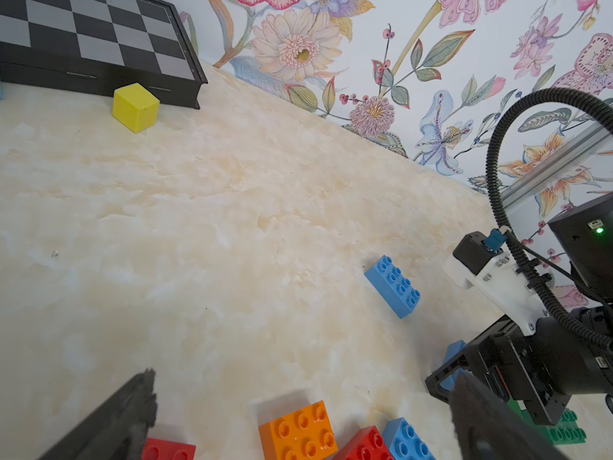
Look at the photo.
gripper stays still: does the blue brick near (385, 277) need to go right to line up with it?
No.
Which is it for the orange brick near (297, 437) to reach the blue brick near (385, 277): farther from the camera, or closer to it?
Farther.
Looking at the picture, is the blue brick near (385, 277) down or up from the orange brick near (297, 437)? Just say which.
Up.
